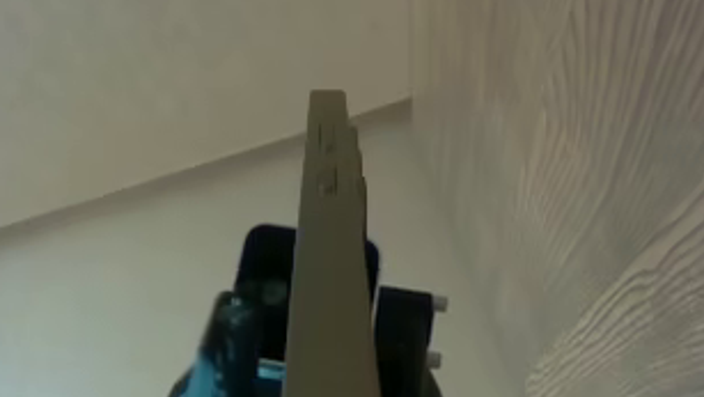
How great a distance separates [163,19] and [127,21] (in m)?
0.033

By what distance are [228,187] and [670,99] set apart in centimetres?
81.2

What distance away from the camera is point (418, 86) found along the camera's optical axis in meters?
0.847

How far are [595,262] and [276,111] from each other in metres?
0.505

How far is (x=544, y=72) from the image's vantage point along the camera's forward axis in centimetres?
45.5

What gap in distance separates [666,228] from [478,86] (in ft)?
0.901

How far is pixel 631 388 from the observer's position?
485 mm

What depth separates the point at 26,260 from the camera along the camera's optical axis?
107.8cm

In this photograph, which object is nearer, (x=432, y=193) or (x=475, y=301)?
(x=475, y=301)

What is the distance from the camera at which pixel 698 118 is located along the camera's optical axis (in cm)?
30.6

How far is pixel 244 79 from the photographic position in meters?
0.816

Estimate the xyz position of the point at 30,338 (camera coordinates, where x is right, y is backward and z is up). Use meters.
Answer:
(-0.446, -1.022, -0.195)

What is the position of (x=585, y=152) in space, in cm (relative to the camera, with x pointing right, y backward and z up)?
(13.6, -43.3, 2.6)

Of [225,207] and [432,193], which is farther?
[225,207]

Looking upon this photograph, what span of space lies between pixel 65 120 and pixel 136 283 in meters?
0.309

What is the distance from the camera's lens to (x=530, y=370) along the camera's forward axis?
0.758 metres

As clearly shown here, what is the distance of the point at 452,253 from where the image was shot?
0.971 metres

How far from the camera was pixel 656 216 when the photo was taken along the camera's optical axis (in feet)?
1.216

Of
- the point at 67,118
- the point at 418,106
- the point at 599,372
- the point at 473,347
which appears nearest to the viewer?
the point at 599,372

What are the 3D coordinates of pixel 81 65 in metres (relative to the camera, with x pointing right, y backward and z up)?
(-0.260, -0.722, 0.127)

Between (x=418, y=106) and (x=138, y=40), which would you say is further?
(x=418, y=106)

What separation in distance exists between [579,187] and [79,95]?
1.720 ft

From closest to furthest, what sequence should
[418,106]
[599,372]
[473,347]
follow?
[599,372]
[418,106]
[473,347]
